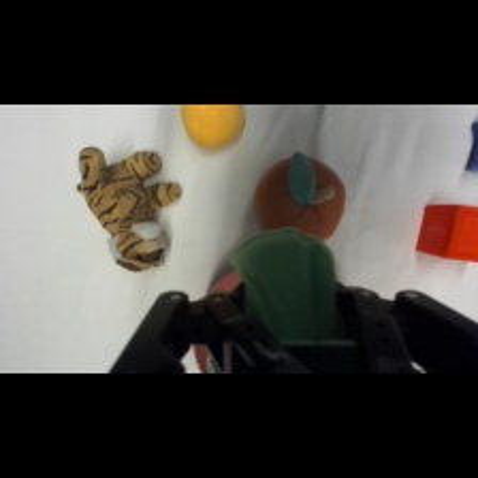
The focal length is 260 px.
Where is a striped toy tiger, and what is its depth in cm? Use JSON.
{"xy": [126, 205], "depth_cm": 25.5}
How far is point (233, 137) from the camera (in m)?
0.278
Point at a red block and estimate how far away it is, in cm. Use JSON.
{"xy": [449, 231], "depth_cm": 27.1}
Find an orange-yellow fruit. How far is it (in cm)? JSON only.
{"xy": [212, 122], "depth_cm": 25.4}
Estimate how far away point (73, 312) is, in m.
0.349
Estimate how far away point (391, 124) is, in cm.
29.8
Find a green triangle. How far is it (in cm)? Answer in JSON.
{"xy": [289, 282], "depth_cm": 13.1}
